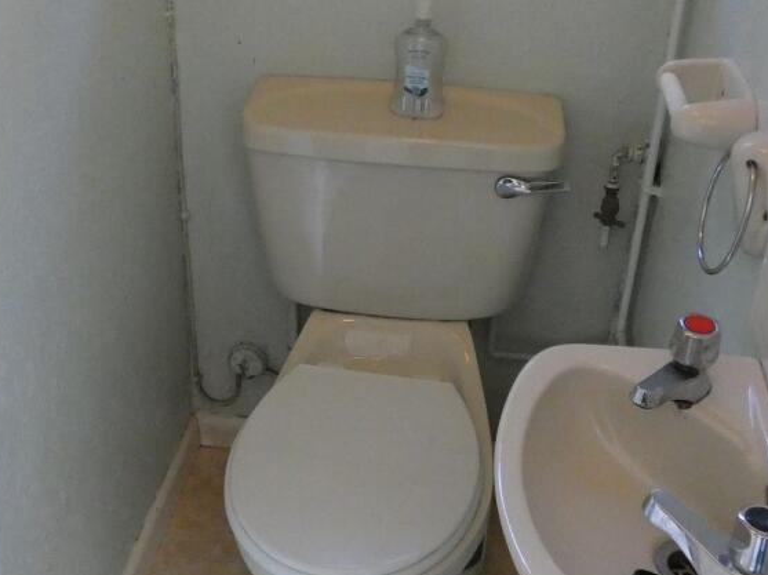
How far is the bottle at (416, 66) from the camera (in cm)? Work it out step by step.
Opposite edges: (422, 0), (418, 119)
Actual size ≈ 17.8 cm
Size in pixels = sqrt((422 - 418)^2 + (119 - 0)^2) = 119 px
Focal length ≈ 1020 px
Depth = focal length * actual size / size in pixels = 1020 * 17.8 / 119 = 152.6 cm
